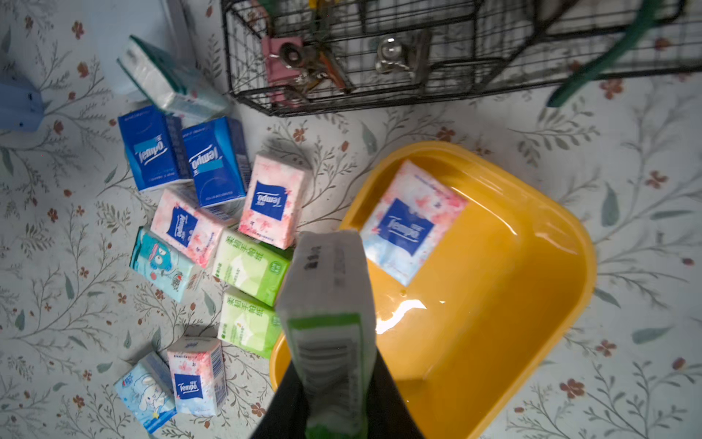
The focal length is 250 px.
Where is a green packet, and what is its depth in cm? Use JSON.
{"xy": [252, 264], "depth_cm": 24.7}
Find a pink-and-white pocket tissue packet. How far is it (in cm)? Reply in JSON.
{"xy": [279, 180], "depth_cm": 23.1}
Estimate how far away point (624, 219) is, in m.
0.211
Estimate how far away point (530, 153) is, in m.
0.218
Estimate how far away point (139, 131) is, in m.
0.251
